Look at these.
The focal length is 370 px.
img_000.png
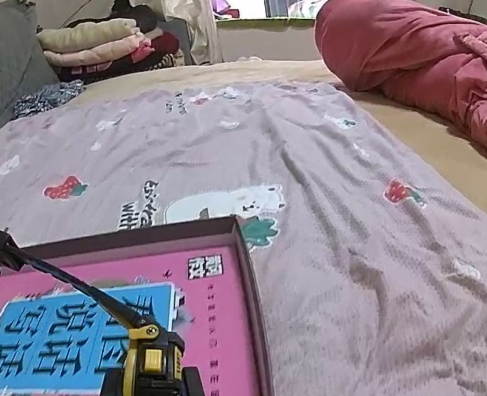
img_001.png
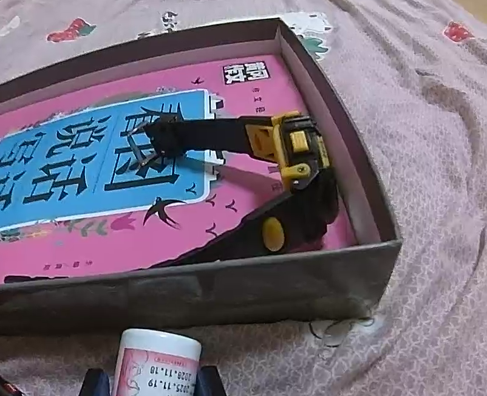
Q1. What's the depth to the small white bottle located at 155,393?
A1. 9.2 centimetres.

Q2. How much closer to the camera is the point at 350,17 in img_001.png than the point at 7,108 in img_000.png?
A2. 85.6 centimetres.

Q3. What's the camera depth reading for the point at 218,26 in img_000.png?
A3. 269.6 centimetres.

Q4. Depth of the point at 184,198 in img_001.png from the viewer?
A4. 16.8 centimetres.

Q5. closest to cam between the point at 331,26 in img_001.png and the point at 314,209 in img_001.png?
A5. The point at 314,209 in img_001.png.

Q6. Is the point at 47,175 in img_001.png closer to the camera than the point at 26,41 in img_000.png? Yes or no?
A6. Yes.

